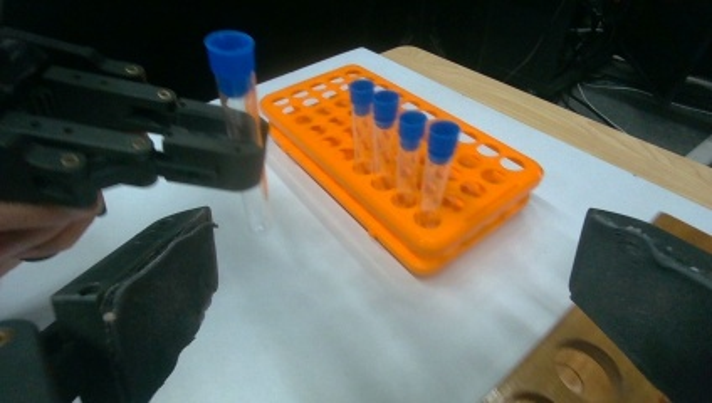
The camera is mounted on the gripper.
Operator: how big is the blue cap at <229, 44> lengthwise
(Unit: cm) Format: JSON
Robot: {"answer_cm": 2.3}
Operator: Width of the blue cap at <229, 44> greater than 3 centimeters? Format: JSON
Robot: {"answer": false}
Operator: Of the two, the blue-capped tube at <444, 133> and the orange rack at <496, 175>, which one is farther back? Format: JSON
Robot: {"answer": "orange rack"}
Operator: Estimate depth: the blue cap at <229, 44>. (Unit: cm) Format: JSON
Robot: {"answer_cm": 13.3}
